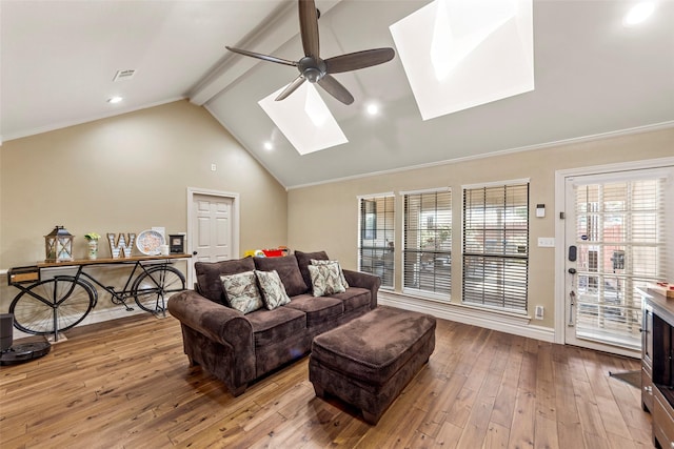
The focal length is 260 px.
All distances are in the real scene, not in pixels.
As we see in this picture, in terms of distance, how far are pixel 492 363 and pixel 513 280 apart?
1303mm

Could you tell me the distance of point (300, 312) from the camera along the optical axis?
104 inches

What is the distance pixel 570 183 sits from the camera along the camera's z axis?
10.1 ft

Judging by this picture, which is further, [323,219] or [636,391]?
[323,219]

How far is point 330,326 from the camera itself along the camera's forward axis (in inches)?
117

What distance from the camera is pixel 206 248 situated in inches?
196

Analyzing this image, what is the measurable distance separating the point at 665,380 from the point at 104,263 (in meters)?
5.55

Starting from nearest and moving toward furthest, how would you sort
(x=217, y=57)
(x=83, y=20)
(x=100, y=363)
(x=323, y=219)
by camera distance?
(x=83, y=20)
(x=100, y=363)
(x=217, y=57)
(x=323, y=219)

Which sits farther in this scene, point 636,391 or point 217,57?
point 217,57

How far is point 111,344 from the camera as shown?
3.02 m

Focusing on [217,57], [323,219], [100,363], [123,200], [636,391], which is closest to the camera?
[636,391]

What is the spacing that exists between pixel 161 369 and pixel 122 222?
2.59 meters

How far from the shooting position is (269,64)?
11.5ft

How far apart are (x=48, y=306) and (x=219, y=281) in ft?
8.64

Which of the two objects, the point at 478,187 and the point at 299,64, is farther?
the point at 478,187

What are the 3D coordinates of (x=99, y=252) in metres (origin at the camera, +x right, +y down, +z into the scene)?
(-3.43, 0.41, 3.79)

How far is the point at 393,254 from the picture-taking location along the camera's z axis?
15.1ft

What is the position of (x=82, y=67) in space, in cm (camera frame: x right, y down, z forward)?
(-225, -139, 233)

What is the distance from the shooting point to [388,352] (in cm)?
188

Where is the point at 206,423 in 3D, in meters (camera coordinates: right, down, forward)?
(-0.89, 1.36, 1.80)

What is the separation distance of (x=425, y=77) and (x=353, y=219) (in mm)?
2667

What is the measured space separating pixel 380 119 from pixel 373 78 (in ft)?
2.17

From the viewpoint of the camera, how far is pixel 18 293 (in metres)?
3.15
